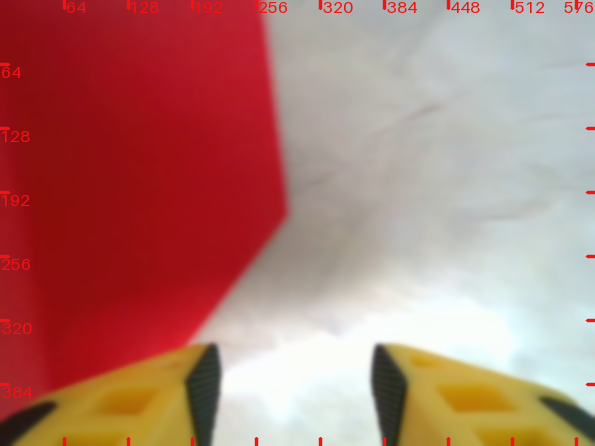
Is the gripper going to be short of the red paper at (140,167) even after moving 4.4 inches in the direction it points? no
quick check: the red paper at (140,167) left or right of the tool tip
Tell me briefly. From what I can see, left.
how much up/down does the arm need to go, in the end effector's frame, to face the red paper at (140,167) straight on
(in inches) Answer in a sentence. Move 1.4 inches up.
